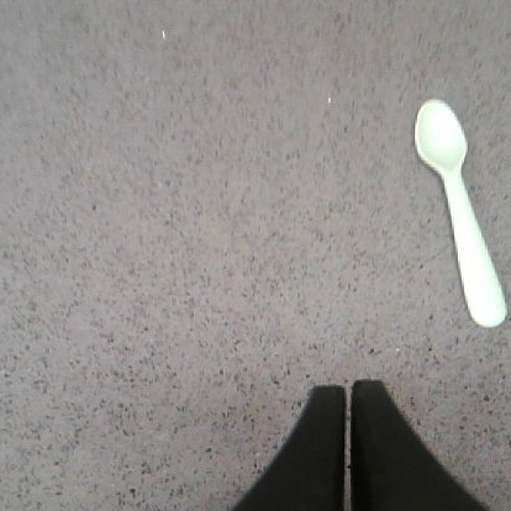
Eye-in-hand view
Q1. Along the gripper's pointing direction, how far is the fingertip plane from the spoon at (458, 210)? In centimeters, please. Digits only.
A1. 25.9

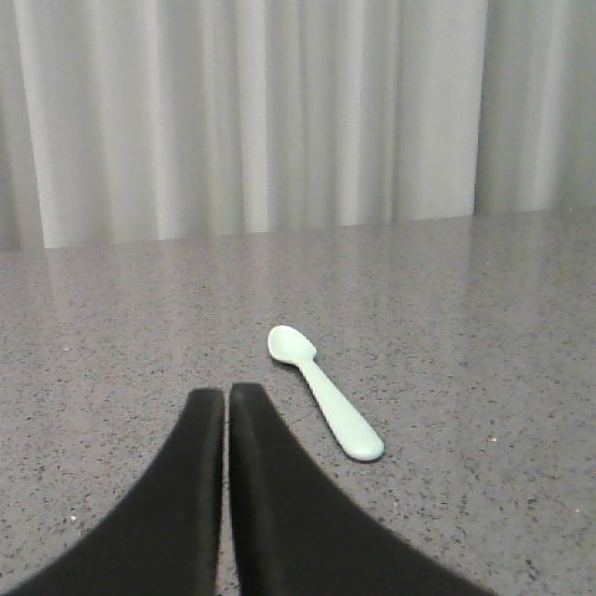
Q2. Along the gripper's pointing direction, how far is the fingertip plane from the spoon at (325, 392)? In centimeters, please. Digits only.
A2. 21.9

